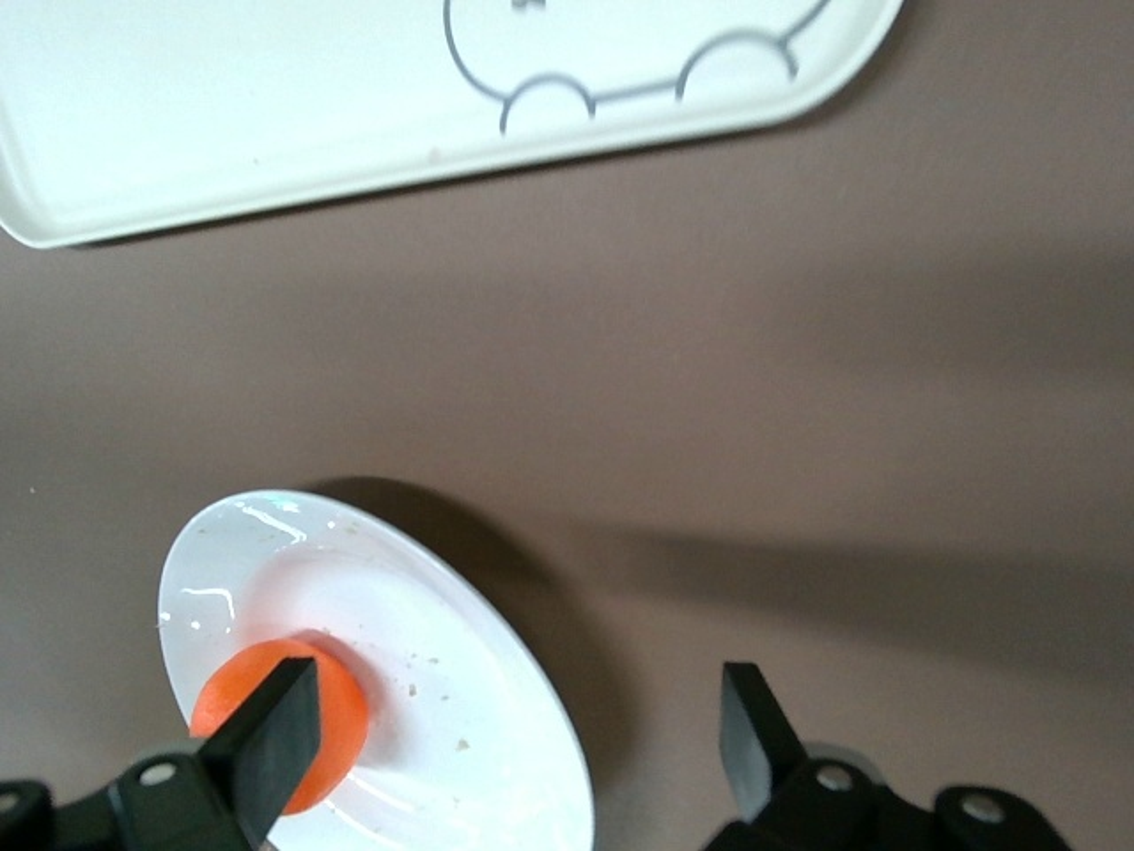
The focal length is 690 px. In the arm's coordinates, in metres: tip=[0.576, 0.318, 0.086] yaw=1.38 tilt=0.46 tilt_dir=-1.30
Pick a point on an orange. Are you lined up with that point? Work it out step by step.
Orange: pixel (344, 713)
Spot straight below the gripper: (639, 528)
Gap right in the image ≈ -0.129 m
Gap up in the image ≈ -0.106 m
Image right, in the arm's axes = (cos(yaw), sin(yaw)) = (cos(1.38), sin(1.38)) = (0.190, 0.982)
Image up, in the arm's axes = (-sin(yaw), cos(yaw)) = (-0.982, 0.190)
Move = gap right · image right + gap up · image up = -0.129 · (0.190, 0.982) + (-0.106) · (-0.982, 0.190) = (0.080, -0.147) m
Target = tip + move = (0.576, 0.318) + (0.080, -0.147) = (0.656, 0.171) m
Distance to move = √(0.080² + (-0.147)²) = 0.167 m
Lined up (within 0.02 m)? 0.167 ≥ 0.02, so no
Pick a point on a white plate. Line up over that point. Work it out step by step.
White plate: pixel (470, 763)
Spot straight below the gripper: (639, 528)
Gap right in the image ≈ -0.077 m
Gap up in the image ≈ -0.131 m
Image right, in the arm's axes = (cos(yaw), sin(yaw)) = (cos(1.38), sin(1.38)) = (0.190, 0.982)
Image up, in the arm's axes = (-sin(yaw), cos(yaw)) = (-0.982, 0.190)
Move = gap right · image right + gap up · image up = -0.077 · (0.190, 0.982) + (-0.131) · (-0.982, 0.190) = (0.114, -0.101) m
Target = tip + move = (0.576, 0.318) + (0.114, -0.101) = (0.690, 0.217) m
Distance to move = √(0.114² + (-0.101)²) = 0.152 m
Lined up before moving (within 0.02 m)? 0.152 ≥ 0.02, so no
